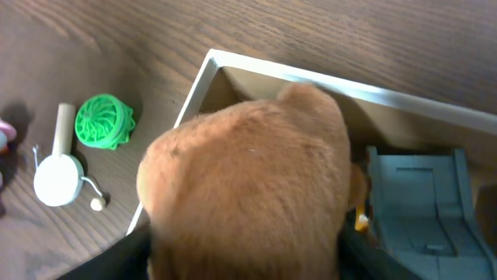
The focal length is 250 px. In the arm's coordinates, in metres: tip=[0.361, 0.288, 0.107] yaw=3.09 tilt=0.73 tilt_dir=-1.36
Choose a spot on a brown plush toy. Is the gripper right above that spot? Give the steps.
Brown plush toy: at (248, 186)
Spot straight below the gripper: (245, 231)
Error right in the image ≈ 0.007 m
Error up in the image ≈ 0.014 m
Image right, in the arm's axes = (cos(yaw), sin(yaw)) = (cos(3.09), sin(3.09)) = (-0.999, 0.052)
Image up, in the arm's axes = (-sin(yaw), cos(yaw)) = (-0.052, -0.999)
Move = error right × image right + error up × image up = 0.007 × (-0.999, 0.052) + 0.014 × (-0.052, -0.999) = (-0.008, -0.014) m
Goal = tip + move = (0.361, 0.288) + (-0.008, -0.014) = (0.353, 0.274) m
Length of the move = √((-0.008)² + (-0.014)²) = 0.016 m
Lined up (within 0.02 m)? 0.016 < 0.02, so yes
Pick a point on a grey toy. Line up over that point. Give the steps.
Grey toy: at (423, 202)
Spot straight below the gripper: (245, 231)
Error right in the image ≈ 0.081 m
Error up in the image ≈ 0.011 m
Image right, in the arm's axes = (cos(yaw), sin(yaw)) = (cos(3.09), sin(3.09)) = (-0.999, 0.052)
Image up, in the arm's axes = (-sin(yaw), cos(yaw)) = (-0.052, -0.999)
Move = error right × image right + error up × image up = 0.081 × (-0.999, 0.052) + 0.011 × (-0.052, -0.999) = (-0.081, -0.007) m
Goal = tip + move = (0.361, 0.288) + (-0.081, -0.007) = (0.280, 0.281) m
Length of the move = √((-0.081)² + (-0.007)²) = 0.081 m
Already lined up (within 0.02 m)? 0.081 ≥ 0.02, so no
